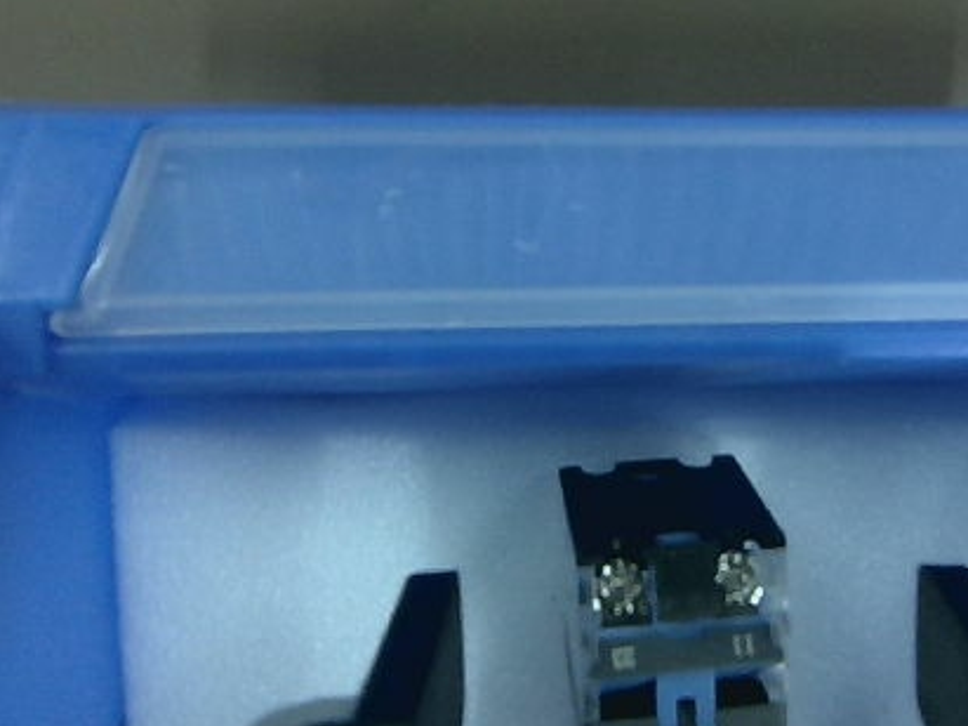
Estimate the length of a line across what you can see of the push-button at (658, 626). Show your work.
Actual size ≈ 3.1 cm
Edge pixels: (572, 631), (786, 620)
Size in pixels = √((786 - 572)² + (631 - 620)²) = 214 px
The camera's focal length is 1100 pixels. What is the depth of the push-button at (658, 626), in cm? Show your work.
Distance from the camera = focal length × actual size / size in pixels = 1100 × 3.1 / 214 = 15.9 cm
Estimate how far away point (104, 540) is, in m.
0.169
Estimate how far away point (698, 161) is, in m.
0.153
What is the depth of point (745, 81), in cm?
20.8
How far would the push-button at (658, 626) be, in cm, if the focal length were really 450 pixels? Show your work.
Distance from the camera = focal length × actual size / size in pixels = 450 × 3.1 / 214 = 6.5 cm
